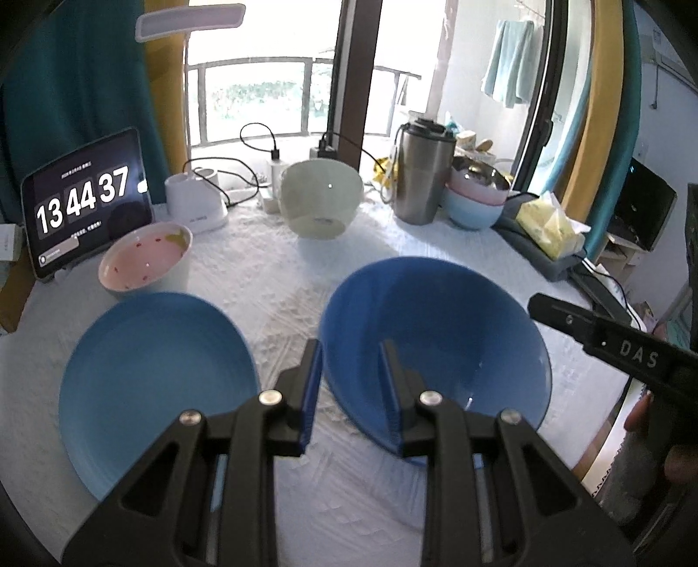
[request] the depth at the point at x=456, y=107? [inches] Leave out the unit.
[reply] 75.1
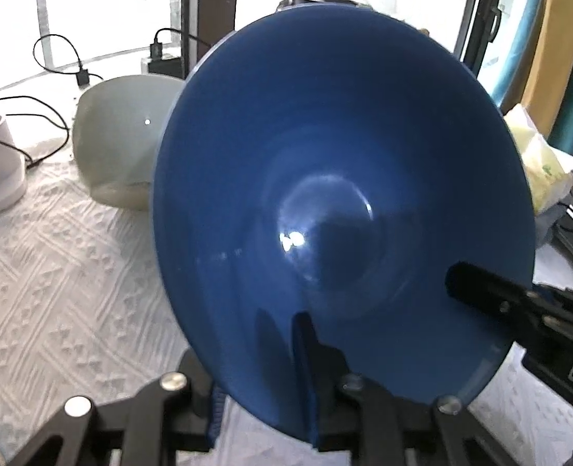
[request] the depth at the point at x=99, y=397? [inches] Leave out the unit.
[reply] 5.4
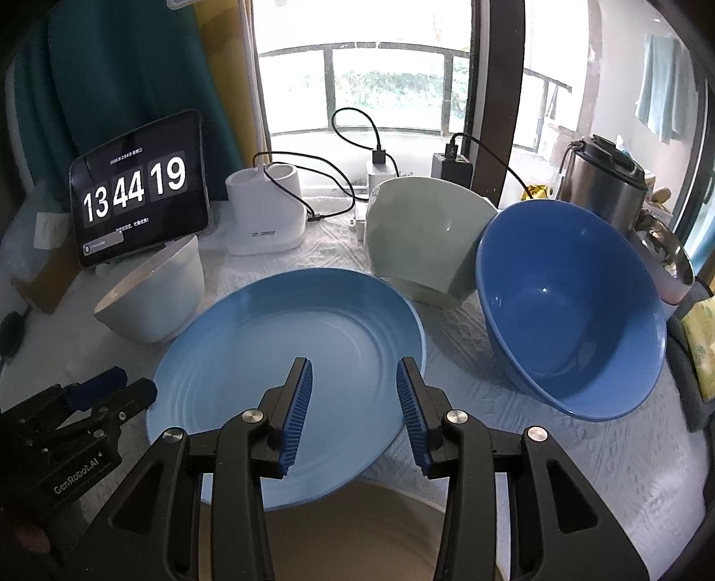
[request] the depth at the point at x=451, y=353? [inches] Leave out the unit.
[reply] 8.1
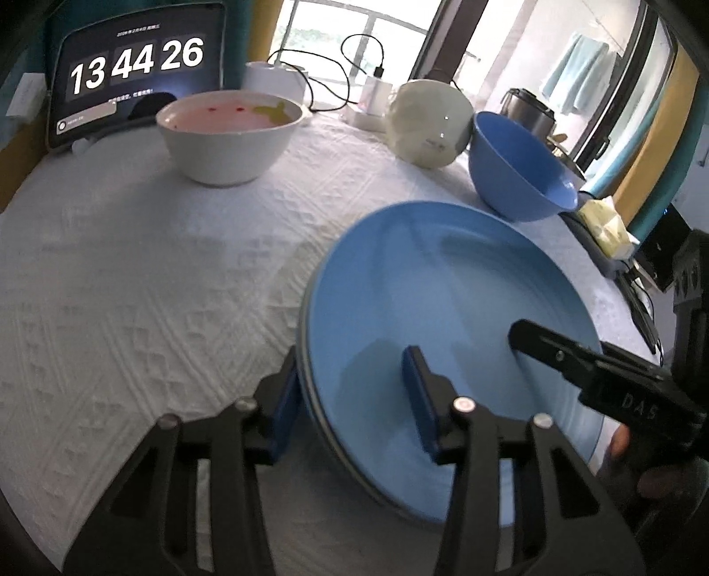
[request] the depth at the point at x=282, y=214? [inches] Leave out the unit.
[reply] 7.3
